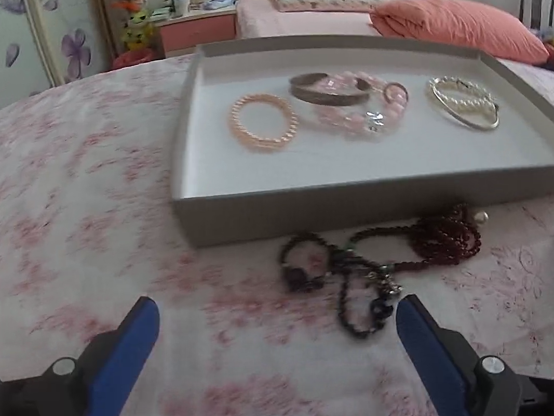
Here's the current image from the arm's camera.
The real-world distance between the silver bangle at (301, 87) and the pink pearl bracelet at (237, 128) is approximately 6 centimeters.
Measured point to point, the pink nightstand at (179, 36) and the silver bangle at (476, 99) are 179 centimeters apart.
